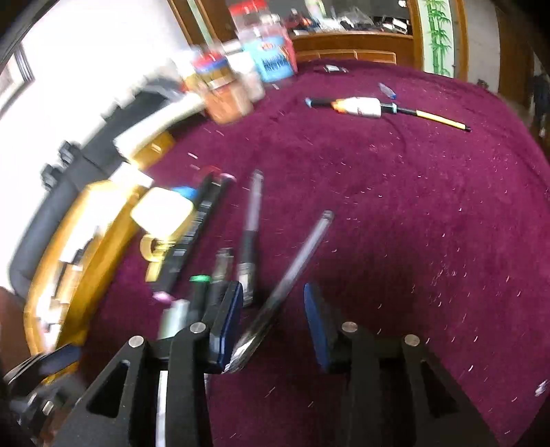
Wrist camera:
Along the camera's viewing axis, the point at (x=304, y=76) is 16.4 in out.
Comparing how far the screwdriver at (x=361, y=105) and the point at (x=402, y=142) are from the camera, the farther is the screwdriver at (x=361, y=105).
The picture puts the point at (x=355, y=358) at a depth of 2.3 in.
The distance from the camera to the point at (x=426, y=293) is 4.6 in.
Seen from the camera, the point at (x=451, y=279) lies at a depth of 4.5 in.
The segment joining the point at (x=143, y=115) and the screwdriver at (x=361, y=105) has a length of 52.3 in.
As for the point at (x=298, y=373) and the point at (x=143, y=115), the farther away is the point at (x=143, y=115).
